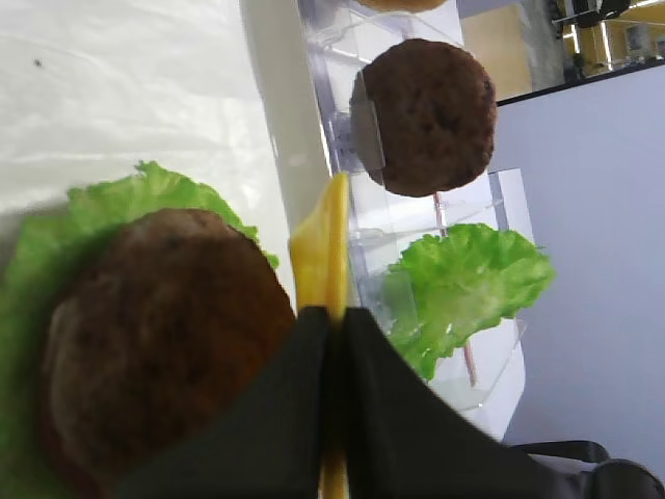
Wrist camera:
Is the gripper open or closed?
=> Closed, pinching an item
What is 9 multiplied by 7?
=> Nine multiplied by seven is 63.
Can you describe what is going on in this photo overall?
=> A dark gripper holds a thin yellow slice that looks like cheese, beside a brown patty resting on green lettuce. To the right, clear compartments hold another brown patty and more lettuce. The work surface on the left is pale, and the background at the top right is cluttered.
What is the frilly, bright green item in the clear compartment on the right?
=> Lettuce
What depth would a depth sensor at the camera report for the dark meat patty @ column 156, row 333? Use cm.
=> about 12.8 cm
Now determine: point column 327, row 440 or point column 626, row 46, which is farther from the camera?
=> point column 626, row 46
